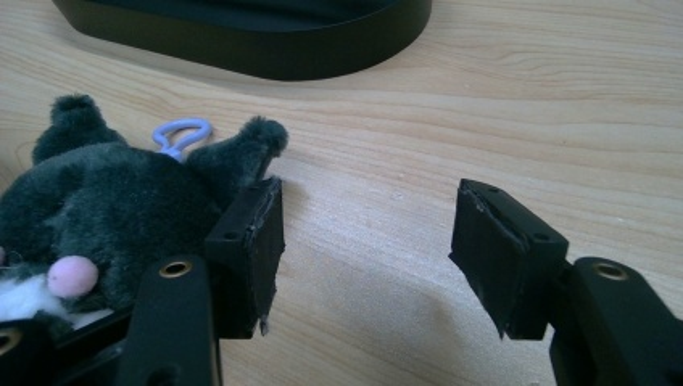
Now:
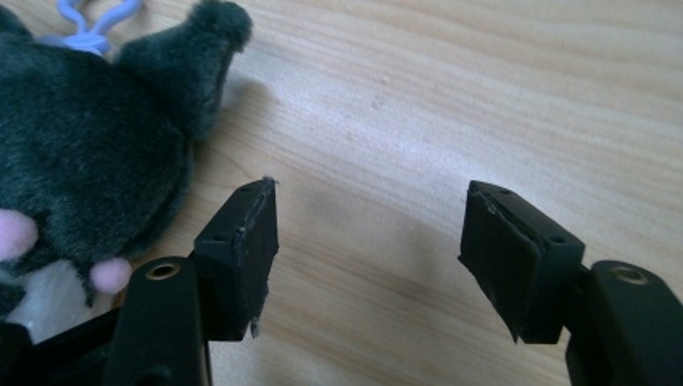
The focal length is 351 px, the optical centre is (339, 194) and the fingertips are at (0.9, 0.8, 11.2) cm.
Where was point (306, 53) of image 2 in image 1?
[334, 160]
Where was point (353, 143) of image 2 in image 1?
[372, 229]
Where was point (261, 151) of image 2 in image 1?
[291, 238]
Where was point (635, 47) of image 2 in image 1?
[638, 139]
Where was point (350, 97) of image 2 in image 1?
[369, 191]
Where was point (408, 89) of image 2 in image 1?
[422, 183]
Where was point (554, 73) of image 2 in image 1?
[561, 164]
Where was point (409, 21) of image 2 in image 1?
[421, 132]
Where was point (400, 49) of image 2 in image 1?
[413, 152]
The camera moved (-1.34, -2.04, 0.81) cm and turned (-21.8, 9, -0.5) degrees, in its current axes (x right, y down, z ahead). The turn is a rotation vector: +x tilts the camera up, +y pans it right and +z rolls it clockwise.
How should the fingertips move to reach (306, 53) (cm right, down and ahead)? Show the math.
In image 1: (334, 160)
Lens distortion: small
Without the rotation = (334, 160) rotated by (21.8, -9, 0.5) degrees = (274, 10)
Parallax in y = 10 - 53 = -43 px
Pixels from centre = 10 - 194 = -184 px
Depth = (focal length · move down - pixels from centre · move ahead) / parallax = (351 · (-2.04) - (-184) · 0.81) / (-43) = (-716.04 - (-149.04)) / (-43) = -567 / (-43) = 13.2 cm
Right of the camera = (x - centre x) · depth / focal length = (306 - 339) · 13.2 / 351 = -1.2 cm
Down from the camera = (y - centre y) · depth / focal length = (53 - 194) · 13.2 / 351 = -5.3 cm
From the fingertips = (right, down, depth) - fingertips = (-1.2, -5.3, 13.2) - (0.9, 0.8, 11.2) = (-2.1, -6.1, 2.0) cm
Between the fingers? no
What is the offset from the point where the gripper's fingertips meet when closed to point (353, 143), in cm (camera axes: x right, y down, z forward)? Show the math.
In image 1: (372, 229)
Lens distortion: small
Without the rotation = (372, 229) rotated by (21.8, -9, 0.5) degrees = (317, 92)
Parallax in y = 92 - 143 = -51 px
Pixels from centre = 92 - 194 = -102 px
Depth = (focal length · move down - pixels from centre · move ahead) / parallax = (351 · (-2.04) - (-102) · 0.81) / (-51) = (-716.04 - (-82.62)) / (-51) = -633.42 / (-51) = 12.4 cm
Right of the camera = (x - centre x) · depth / focal length = (353 - 339) · 12.4 / 351 = 0.5 cm
Down from the camera = (y - centre y) · depth / focal length = (143 - 194) · 12.4 / 351 = -1.8 cm
From the fingertips = (right, down, depth) - fingertips = (0.5, -1.8, 12.4) - (0.9, 0.8, 11.2) = (-0.4, -2.6, 1.2) cm
Between the fingers? no
